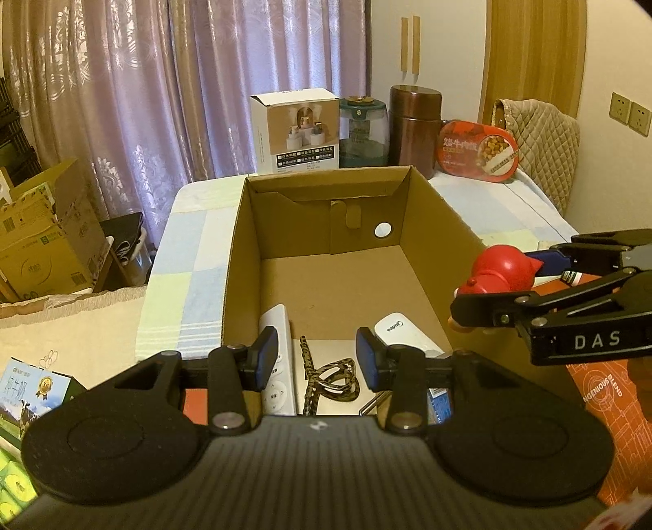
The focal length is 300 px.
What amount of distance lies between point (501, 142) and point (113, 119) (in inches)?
61.19

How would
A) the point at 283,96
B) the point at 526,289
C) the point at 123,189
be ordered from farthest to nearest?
the point at 123,189 > the point at 283,96 > the point at 526,289

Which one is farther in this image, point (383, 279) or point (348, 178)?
point (383, 279)

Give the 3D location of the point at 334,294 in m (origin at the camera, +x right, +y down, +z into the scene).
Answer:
(0.019, 0.043, 0.375)

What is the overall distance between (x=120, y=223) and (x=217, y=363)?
64.17 inches

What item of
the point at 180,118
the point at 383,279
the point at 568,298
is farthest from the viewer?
the point at 180,118

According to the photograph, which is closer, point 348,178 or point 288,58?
point 348,178

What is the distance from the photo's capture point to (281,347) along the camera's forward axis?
0.932 feet

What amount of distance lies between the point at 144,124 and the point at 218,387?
1.52 meters

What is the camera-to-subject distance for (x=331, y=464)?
0.05 metres

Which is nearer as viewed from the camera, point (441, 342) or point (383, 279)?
point (441, 342)

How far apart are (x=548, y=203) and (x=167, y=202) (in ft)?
5.36

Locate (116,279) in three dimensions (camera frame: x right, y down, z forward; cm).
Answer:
(-85.5, 8.7, 107.8)

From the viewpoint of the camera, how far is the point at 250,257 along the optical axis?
1.071ft

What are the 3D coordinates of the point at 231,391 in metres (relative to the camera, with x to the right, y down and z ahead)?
(-0.023, 0.035, 0.072)

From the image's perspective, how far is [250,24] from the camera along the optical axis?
40.04 inches

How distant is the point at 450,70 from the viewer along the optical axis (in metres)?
0.71

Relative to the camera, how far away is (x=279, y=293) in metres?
0.38

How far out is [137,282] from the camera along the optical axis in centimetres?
128.3

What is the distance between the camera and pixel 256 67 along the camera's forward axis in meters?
1.16

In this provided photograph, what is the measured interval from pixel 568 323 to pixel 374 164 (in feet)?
1.74

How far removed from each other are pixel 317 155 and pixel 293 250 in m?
0.20

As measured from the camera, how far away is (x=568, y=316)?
8.7cm
